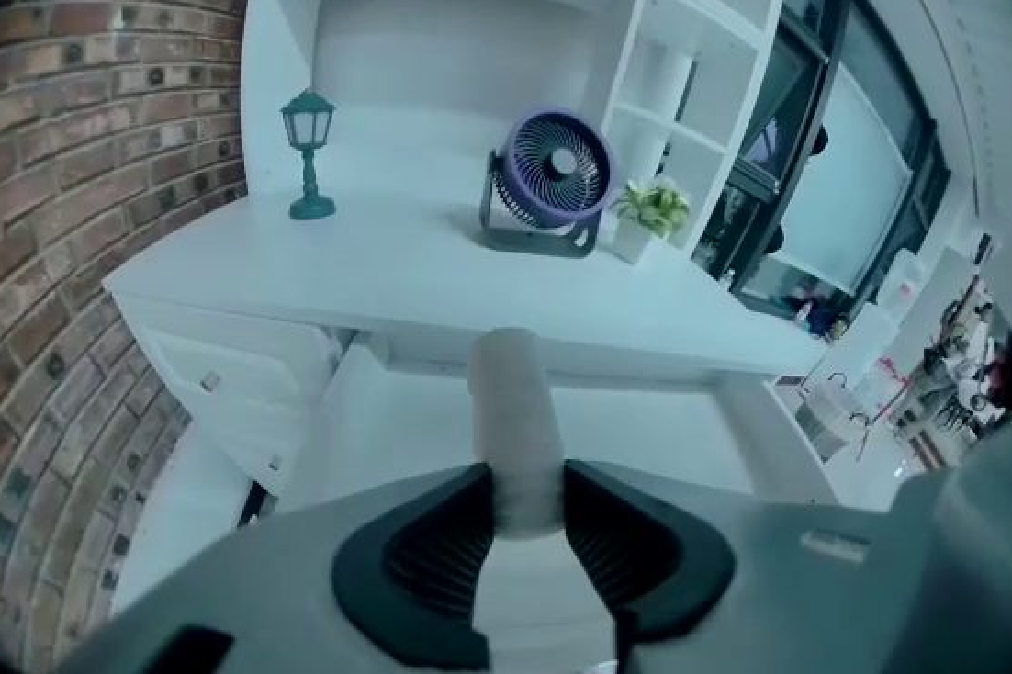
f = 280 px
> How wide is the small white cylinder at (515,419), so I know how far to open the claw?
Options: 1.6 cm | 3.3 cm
3.3 cm
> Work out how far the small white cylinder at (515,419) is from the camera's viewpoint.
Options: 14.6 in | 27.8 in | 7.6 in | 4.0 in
4.0 in
